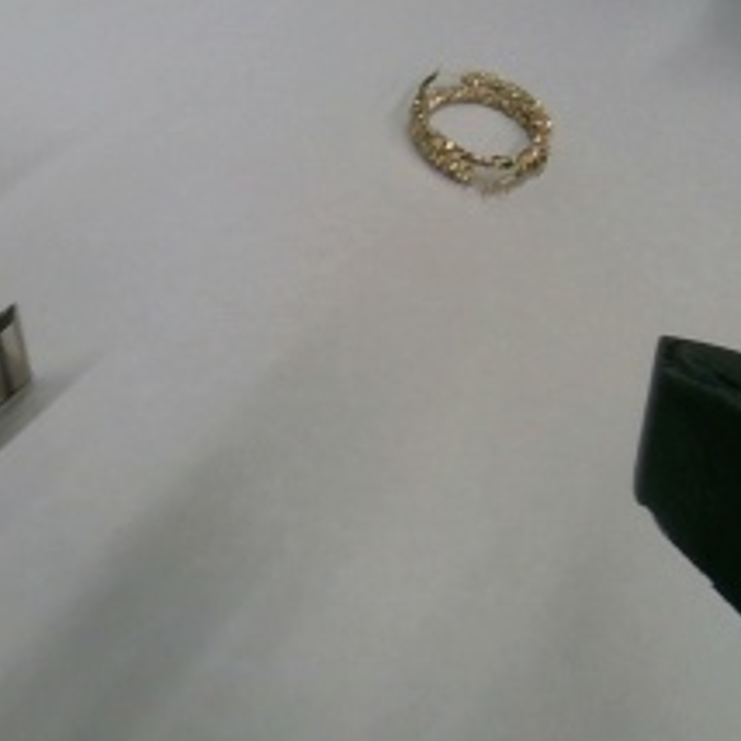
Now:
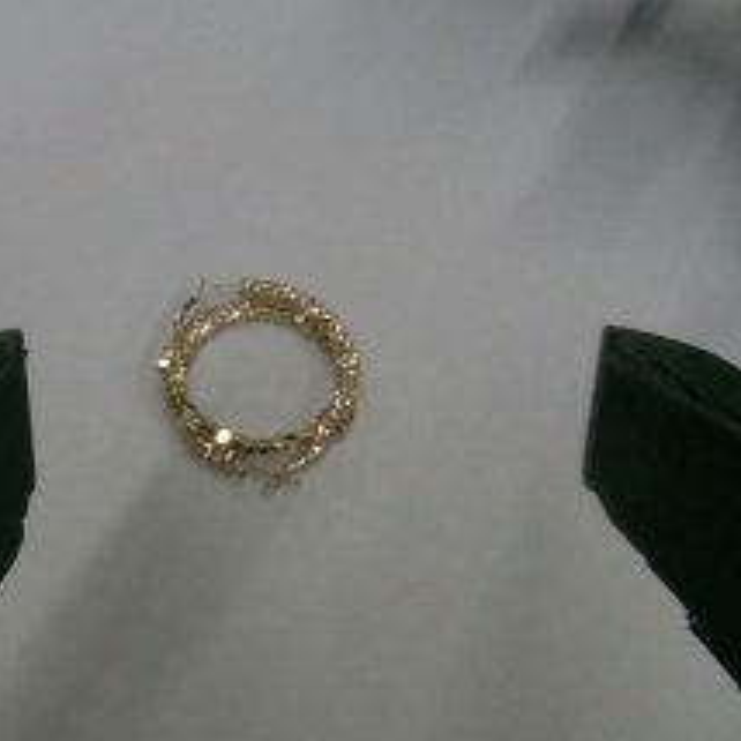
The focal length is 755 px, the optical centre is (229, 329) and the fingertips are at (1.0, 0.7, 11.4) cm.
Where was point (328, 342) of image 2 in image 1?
[527, 117]
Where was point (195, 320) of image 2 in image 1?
[431, 94]
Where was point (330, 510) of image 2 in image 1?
[531, 211]
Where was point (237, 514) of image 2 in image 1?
[463, 208]
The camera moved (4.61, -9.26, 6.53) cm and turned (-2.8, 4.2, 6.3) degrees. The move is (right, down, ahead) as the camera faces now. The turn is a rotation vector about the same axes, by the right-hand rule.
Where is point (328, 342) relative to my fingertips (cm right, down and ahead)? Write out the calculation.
In image 1: (527, 117)
Lens distortion: small
Without the rotation = (527, 117) rotated by (2.8, -4.2, -6.3) degrees = (442, 54)
Shift in y = 54 − 342 = -288 px
Pixels from centre = 54 − 329 = -275 px
Depth = (focal length × move down − pixels from centre × move ahead) ÷ shift = (755 × (-9.26) − (-275) × 6.53) ÷ (-288) = (-6991.3 − (-1795.75)) ÷ (-288) = -5195.55 ÷ (-288) = 18.0 cm
Right of the camera = (x − centre x) × depth ÷ focal length = (328 − 229) × 18.0 ÷ 755 = 2.4 cm
Down from the camera = (y − centre y) × depth ÷ focal length = (342 − 329) × 18.0 ÷ 755 = 0.3 cm
Offset = (right, down, depth) − fingertips = (2.4, 0.3, 18.0) − (1.0, 0.7, 11.4) = (1.4, -0.4, 6.6) cm
Between the fingers? no
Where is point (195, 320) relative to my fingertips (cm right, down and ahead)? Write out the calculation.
In image 1: (431, 94)
Lens distortion: small
Without the rotation = (431, 94) rotated by (2.8, -4.2, -6.3) degrees = (347, 39)
Shift in y = 39 − 320 = -281 px
Pixels from centre = 39 − 329 = -290 px
Depth = (focal length × move down − pixels from centre × move ahead) ÷ shift = (755 × (-9.26) − (-290) × 6.53) ÷ (-281) = (-6991.3 − (-1893.7)) ÷ (-281) = -5097.6 ÷ (-281) = 18.1 cm
Right of the camera = (x − centre x) × depth ÷ focal length = (195 − 229) × 18.1 ÷ 755 = -0.8 cm
Down from the camera = (y − centre y) × depth ÷ focal length = (320 − 329) × 18.1 ÷ 755 = -0.2 cm
Offset = (right, down, depth) − fingertips = (-0.8, -0.2, 18.1) − (1.0, 0.7, 11.4) = (-1.8, -0.9, 6.7) cm
Between the fingers? no
